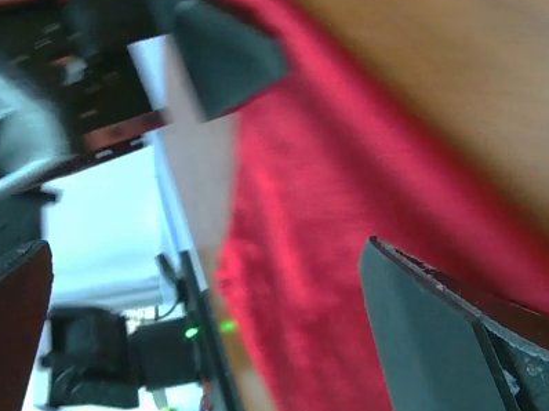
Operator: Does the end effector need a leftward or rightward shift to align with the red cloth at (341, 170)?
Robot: I'm going with right.
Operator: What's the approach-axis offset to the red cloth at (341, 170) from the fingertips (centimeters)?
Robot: 5.6 cm or so.
